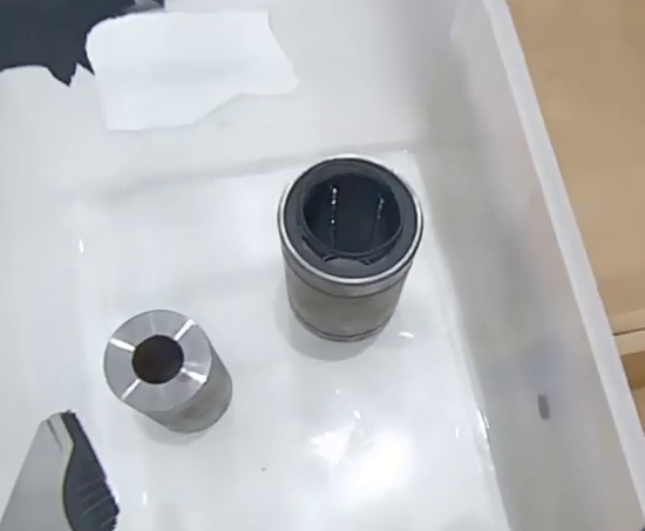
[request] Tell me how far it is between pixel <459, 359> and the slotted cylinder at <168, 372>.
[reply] 12.8 centimetres
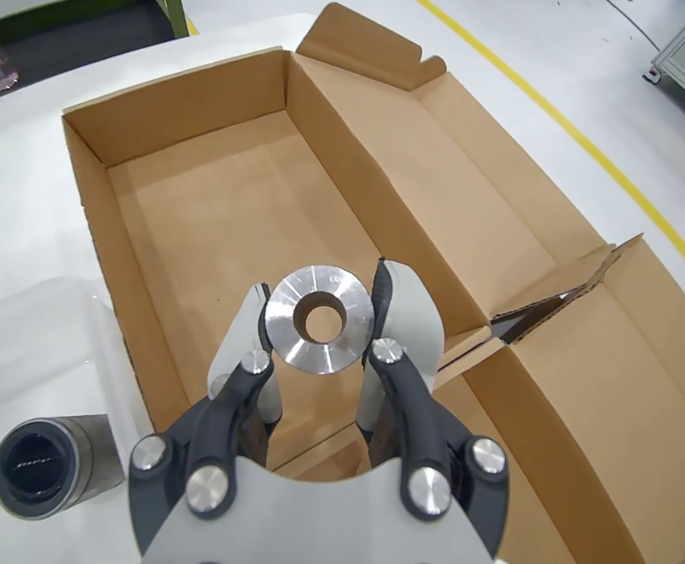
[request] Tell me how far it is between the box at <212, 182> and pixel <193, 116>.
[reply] 7.1 centimetres
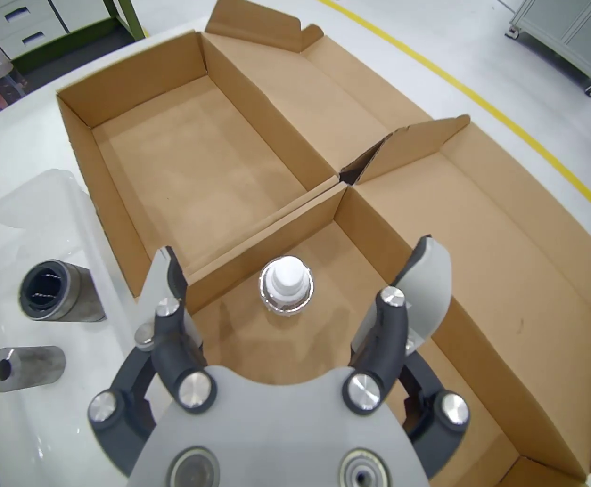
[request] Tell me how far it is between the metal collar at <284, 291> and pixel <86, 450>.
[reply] 27.2 centimetres
